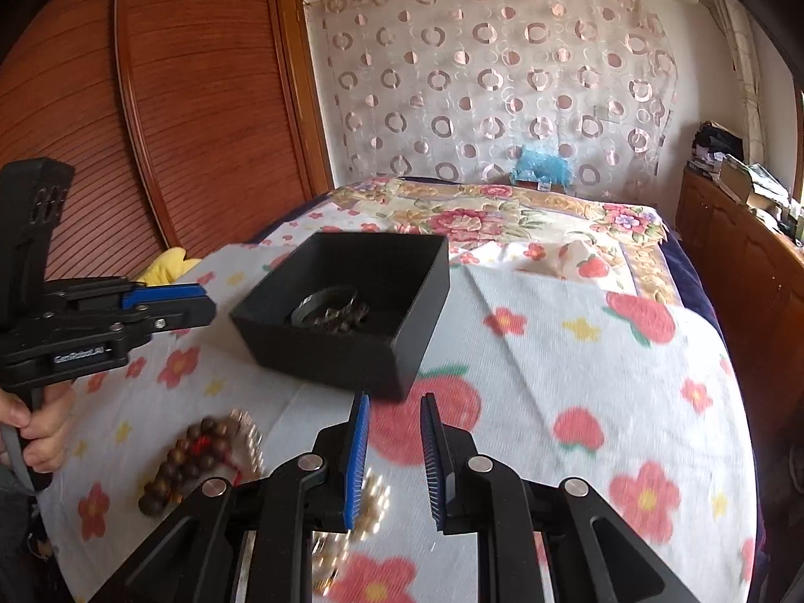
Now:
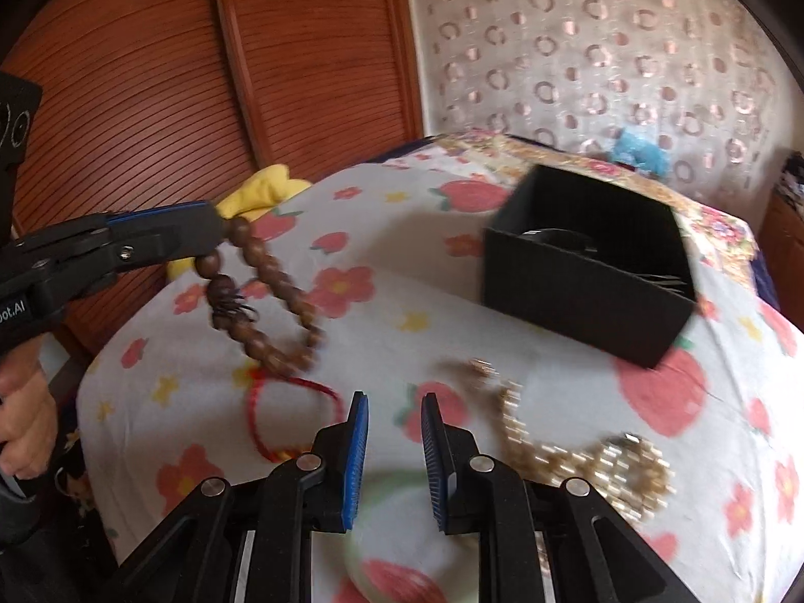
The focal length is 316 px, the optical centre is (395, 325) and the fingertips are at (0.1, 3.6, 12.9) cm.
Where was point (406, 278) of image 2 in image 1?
[219, 352]
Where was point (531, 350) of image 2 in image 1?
[286, 398]
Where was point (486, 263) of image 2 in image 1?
[243, 338]
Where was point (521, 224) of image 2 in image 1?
[309, 289]
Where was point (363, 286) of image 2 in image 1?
[191, 362]
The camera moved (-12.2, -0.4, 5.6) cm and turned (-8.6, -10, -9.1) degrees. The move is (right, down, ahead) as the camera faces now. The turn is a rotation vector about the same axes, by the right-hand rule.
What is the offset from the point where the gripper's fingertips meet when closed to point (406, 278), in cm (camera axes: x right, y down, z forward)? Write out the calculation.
In image 1: (219, 352)
Lens distortion: too large to triangulate
Depth by eye ≈ 22.4 cm
Right of the camera = (x - centre x) * depth / focal length = (406 - 395) * 22.4 / 316 = 0.8 cm
Down from the camera = (y - centre y) * depth / focal length = (278 - 325) * 22.4 / 316 = -3.3 cm
From the fingertips = (right, down, depth) - fingertips = (0.8, -3.3, 22.4) - (0.1, 3.6, 12.9) = (0.7, -6.9, 9.5) cm
Between the fingers? no
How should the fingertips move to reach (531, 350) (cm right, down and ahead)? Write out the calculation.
In image 1: (286, 398)
Lens distortion: too large to triangulate
Depth by eye ≈ 16.8 cm
Right of the camera ≈ 7.8 cm
Down from the camera ≈ 1.4 cm
From the fingertips = (right, down, depth) - fingertips = (7.8, 1.4, 16.8) - (0.1, 3.6, 12.9) = (7.7, -2.2, 3.9) cm
Between the fingers? no
